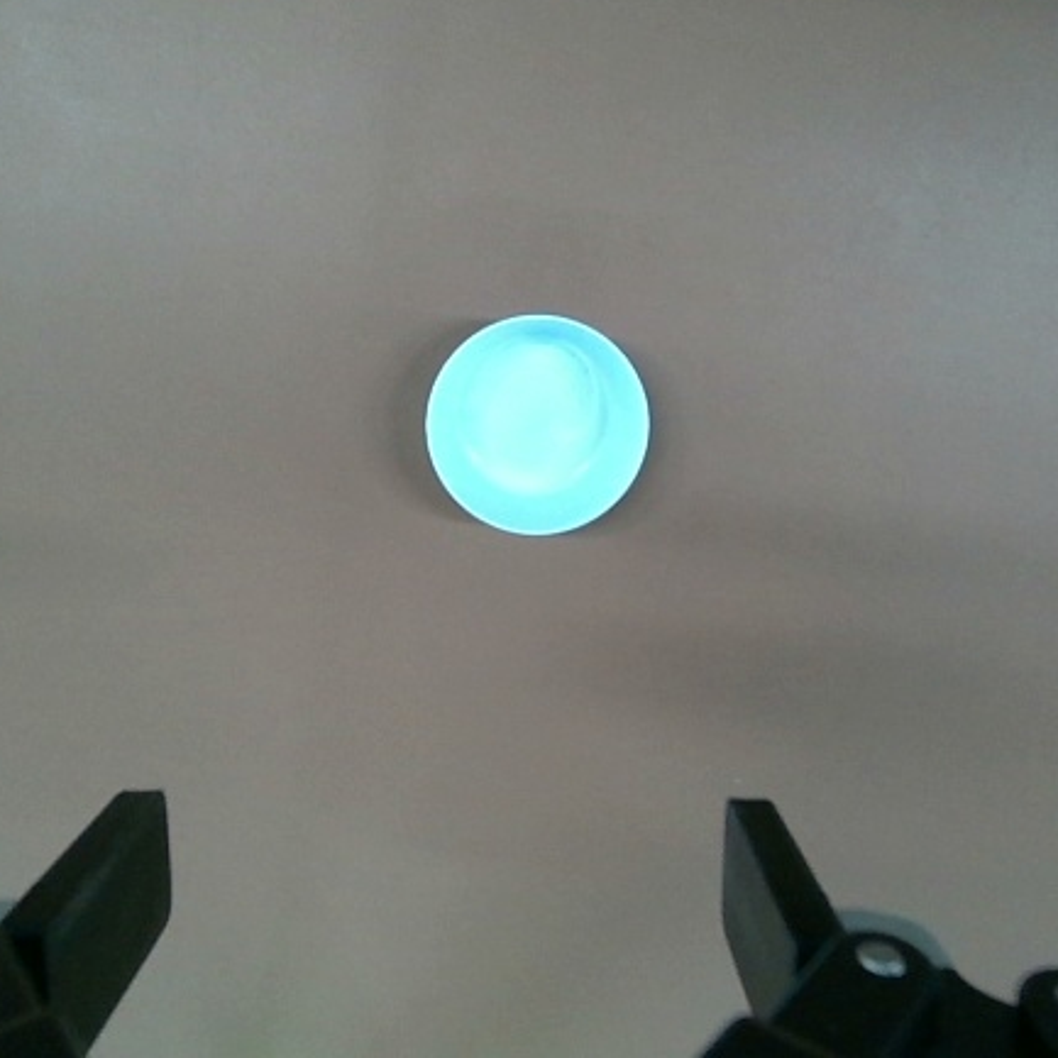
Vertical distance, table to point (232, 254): 0.000 meters.
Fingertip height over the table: 0.397 meters.
